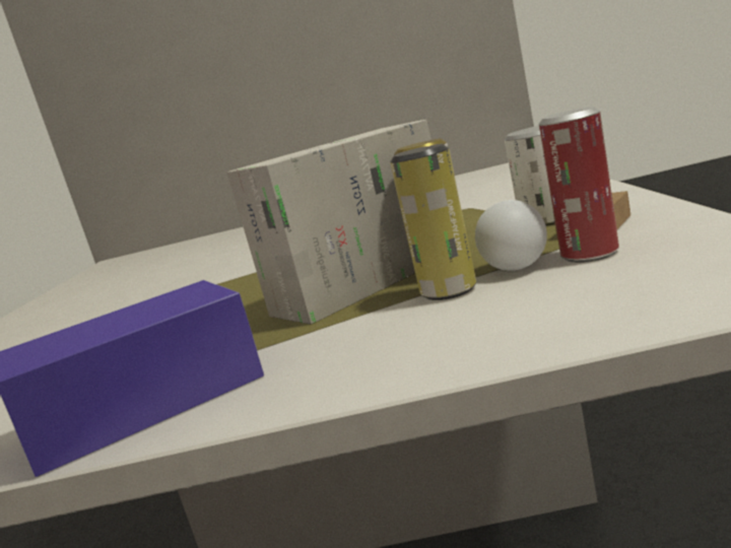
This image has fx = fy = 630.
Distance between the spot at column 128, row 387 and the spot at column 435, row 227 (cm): 27.7 cm
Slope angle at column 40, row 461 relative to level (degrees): 90°
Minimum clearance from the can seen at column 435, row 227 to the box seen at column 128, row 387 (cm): 16.7 cm
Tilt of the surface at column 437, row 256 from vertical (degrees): 0°
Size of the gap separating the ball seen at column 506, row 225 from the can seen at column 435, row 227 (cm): 1.3 cm
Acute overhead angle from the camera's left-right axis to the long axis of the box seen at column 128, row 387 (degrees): 31°
